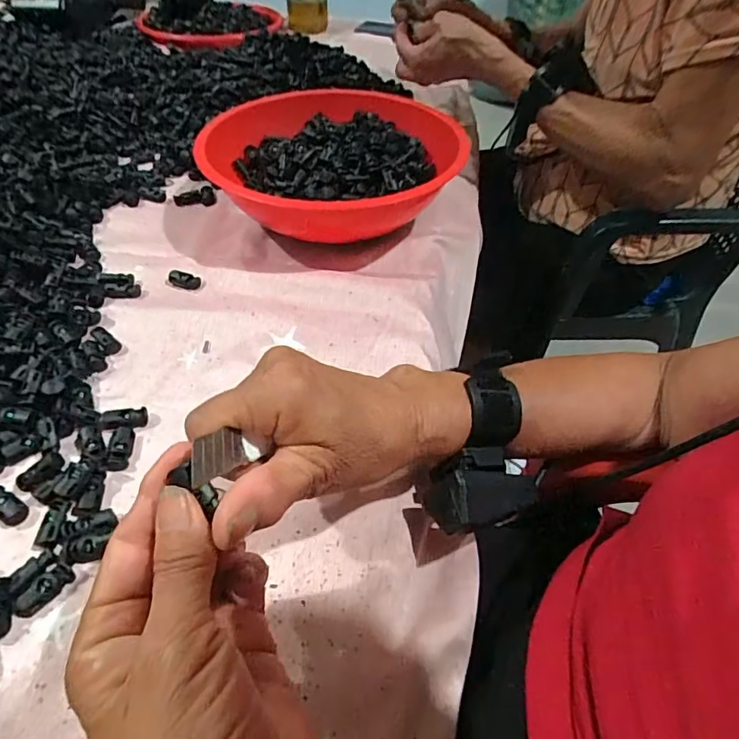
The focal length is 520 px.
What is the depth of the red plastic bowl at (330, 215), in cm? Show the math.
Edge pixels: (193, 158), (470, 158)
Real size ≈ 27.7 cm
Size in pixels = 470 − 193 = 277 px
Distance = focal length × real size ÷ size in pixels = 520 × 27.7 ÷ 277 = 52.0 cm
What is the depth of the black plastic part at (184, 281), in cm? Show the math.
Edge pixels: (167, 277), (201, 285)
Real size ≈ 3.1 cm
Size in pixels = √((201 − 167)² + (285 − 277)²) = 35 px
Distance = focal length × real size ÷ size in pixels = 520 × 3.1 ÷ 35 = 46.1 cm
